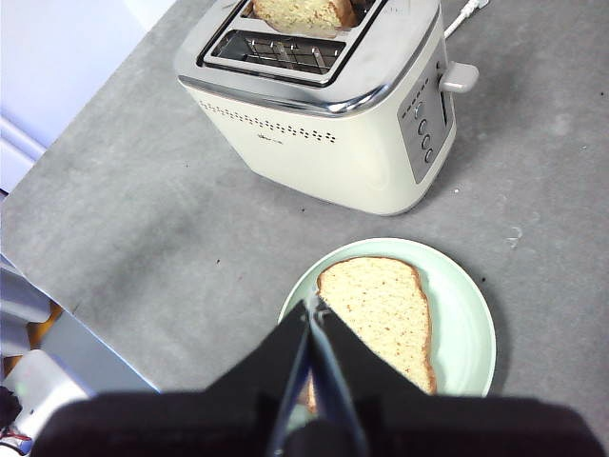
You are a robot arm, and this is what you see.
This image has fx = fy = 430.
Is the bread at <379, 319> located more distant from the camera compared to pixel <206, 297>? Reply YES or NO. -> NO
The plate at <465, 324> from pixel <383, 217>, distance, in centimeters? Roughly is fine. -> 15cm
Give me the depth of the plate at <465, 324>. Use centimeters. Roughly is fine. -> That's 39cm.
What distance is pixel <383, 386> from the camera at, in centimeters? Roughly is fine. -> It's about 8cm away.
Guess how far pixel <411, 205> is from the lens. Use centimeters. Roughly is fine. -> The depth is 44cm.
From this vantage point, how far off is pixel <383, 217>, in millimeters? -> Somewhere near 477mm.
